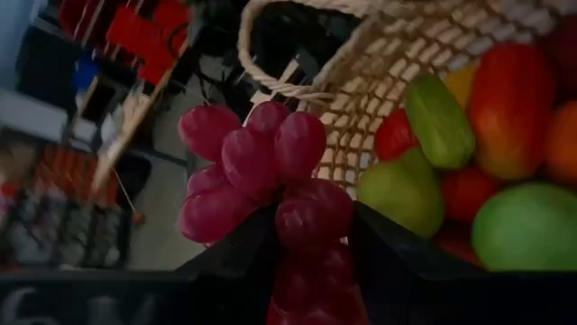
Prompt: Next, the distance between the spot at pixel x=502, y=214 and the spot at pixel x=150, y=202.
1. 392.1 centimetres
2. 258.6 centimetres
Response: 1

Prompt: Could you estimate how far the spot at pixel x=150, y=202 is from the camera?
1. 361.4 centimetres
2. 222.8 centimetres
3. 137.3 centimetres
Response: 1

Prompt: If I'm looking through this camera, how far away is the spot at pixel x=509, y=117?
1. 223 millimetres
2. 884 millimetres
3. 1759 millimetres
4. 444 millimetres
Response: 1

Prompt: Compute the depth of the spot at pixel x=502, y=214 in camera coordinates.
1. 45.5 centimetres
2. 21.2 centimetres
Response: 2

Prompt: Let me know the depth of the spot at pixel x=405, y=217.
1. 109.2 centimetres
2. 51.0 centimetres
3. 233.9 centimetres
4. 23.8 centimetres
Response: 4

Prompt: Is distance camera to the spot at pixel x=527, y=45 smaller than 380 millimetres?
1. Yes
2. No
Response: 1

